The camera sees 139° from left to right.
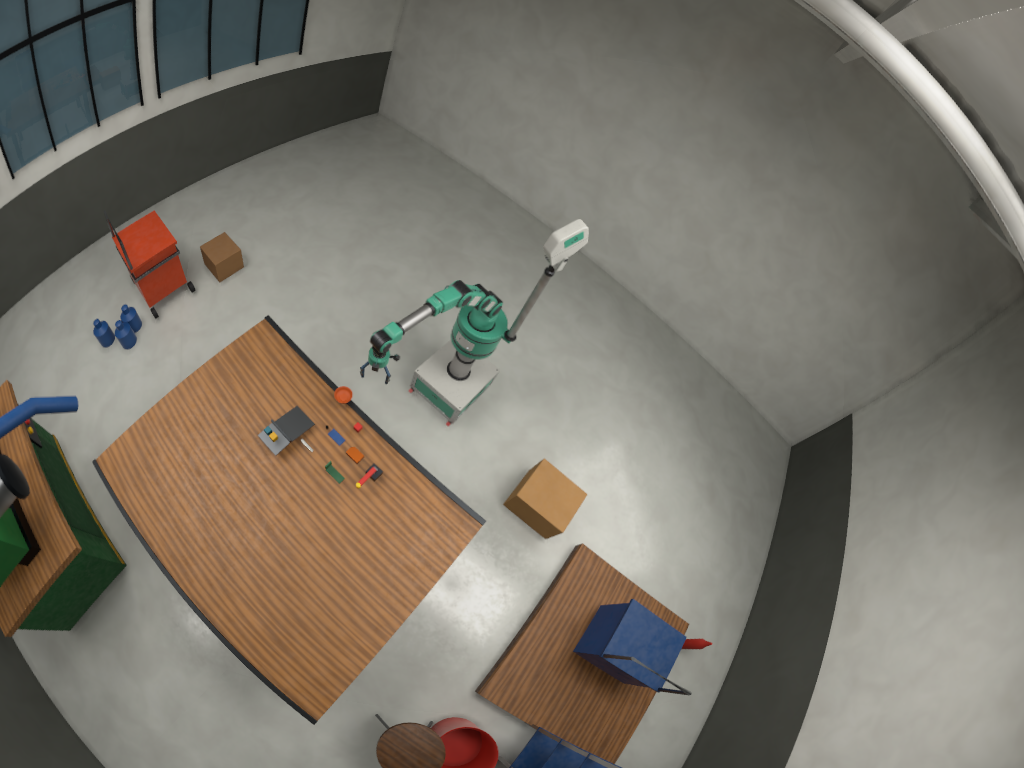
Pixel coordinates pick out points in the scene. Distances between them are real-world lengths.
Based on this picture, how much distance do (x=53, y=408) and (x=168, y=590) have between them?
1.481 m

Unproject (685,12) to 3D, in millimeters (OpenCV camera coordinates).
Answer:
(1658, -3550, 2681)

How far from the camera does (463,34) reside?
398.6 cm

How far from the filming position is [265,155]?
4.256 m

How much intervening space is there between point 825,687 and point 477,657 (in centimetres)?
281.3

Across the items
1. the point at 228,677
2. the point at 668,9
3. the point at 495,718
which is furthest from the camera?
the point at 668,9

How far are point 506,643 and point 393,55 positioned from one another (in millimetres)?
7141

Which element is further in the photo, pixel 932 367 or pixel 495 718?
pixel 932 367

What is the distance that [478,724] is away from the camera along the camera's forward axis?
2352mm

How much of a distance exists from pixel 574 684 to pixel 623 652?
1.923 ft

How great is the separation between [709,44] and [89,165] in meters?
6.164

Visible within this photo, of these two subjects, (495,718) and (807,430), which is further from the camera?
(807,430)

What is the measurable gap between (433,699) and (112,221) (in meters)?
5.598

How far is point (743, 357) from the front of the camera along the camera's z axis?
4783 millimetres

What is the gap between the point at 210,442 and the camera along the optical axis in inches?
76.07

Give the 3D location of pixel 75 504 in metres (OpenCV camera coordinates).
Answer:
(-3.018, 0.833, 1.706)

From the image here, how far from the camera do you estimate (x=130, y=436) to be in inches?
67.93

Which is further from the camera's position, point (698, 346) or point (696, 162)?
point (698, 346)

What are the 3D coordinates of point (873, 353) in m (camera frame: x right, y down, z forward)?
(4.158, -0.351, 3.601)

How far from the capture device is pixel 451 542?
2.192 meters

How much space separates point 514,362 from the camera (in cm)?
401.8

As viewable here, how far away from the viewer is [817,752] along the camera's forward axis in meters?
1.621

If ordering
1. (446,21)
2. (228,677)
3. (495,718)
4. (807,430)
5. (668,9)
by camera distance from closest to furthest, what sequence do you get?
(228,677) → (495,718) → (668,9) → (446,21) → (807,430)
